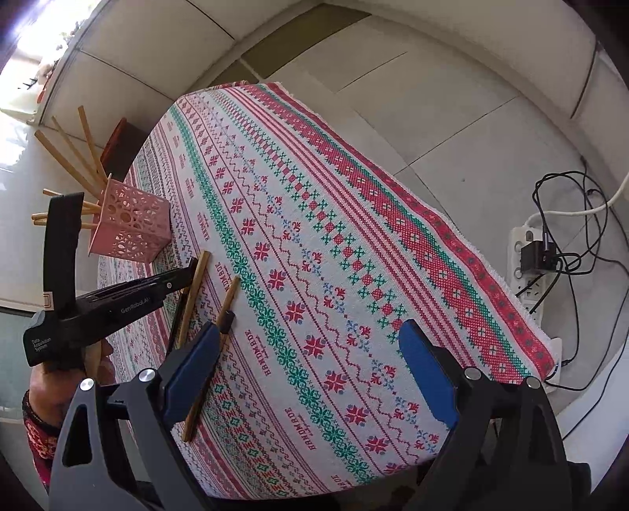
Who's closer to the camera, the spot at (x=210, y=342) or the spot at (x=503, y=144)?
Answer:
the spot at (x=210, y=342)
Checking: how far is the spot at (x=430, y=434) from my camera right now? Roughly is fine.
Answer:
about 11 cm
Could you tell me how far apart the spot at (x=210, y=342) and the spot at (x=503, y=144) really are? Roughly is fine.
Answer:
about 54 cm
